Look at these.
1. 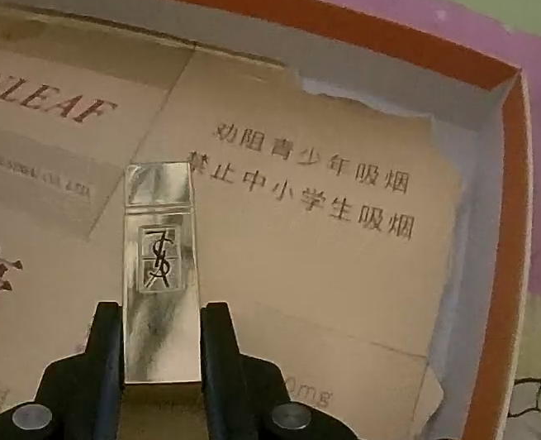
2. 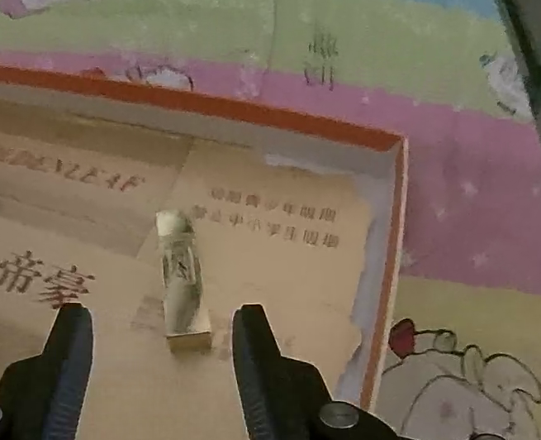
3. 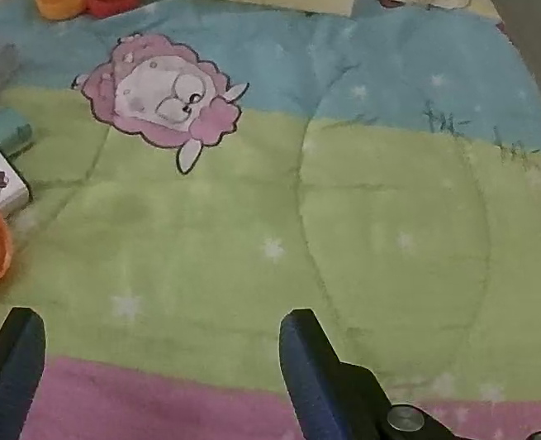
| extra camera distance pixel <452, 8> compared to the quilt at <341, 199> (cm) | 11 |
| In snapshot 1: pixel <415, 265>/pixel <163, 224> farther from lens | pixel <415, 265> |
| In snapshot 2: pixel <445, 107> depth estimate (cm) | 31 |
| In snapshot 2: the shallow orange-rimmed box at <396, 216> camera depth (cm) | 22 |
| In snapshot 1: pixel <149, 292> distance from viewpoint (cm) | 11 |
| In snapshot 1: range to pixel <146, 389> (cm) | 11 |
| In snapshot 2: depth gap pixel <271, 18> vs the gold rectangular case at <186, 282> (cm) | 15 |
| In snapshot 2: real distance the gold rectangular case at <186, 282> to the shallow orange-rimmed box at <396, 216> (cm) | 10 |
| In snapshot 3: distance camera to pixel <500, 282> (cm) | 18 |
